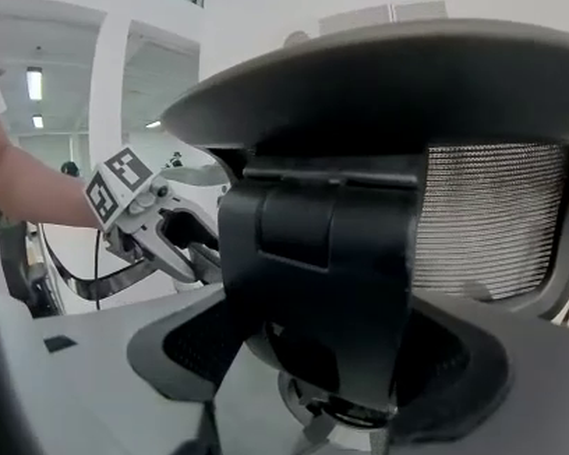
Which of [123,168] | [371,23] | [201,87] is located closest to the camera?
[201,87]

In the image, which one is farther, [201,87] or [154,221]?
[154,221]

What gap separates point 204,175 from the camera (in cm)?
124.5

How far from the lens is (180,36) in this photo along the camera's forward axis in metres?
1.401

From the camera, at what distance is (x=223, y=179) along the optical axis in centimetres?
132.8

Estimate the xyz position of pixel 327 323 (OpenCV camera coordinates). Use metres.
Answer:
(0.016, 0.038, 0.080)

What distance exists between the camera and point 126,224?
232mm

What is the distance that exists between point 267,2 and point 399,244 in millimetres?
1945

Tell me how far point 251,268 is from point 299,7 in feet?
5.581

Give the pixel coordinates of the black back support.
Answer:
[318,251]

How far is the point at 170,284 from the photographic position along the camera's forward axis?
1126 mm

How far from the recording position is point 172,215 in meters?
0.287

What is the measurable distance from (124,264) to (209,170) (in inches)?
28.01

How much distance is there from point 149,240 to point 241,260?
209 mm

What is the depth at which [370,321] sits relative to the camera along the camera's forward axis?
71 millimetres

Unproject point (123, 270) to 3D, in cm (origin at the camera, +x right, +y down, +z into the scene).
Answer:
(-72.1, 21.4, 85.9)

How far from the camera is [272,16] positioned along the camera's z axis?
1.064 metres
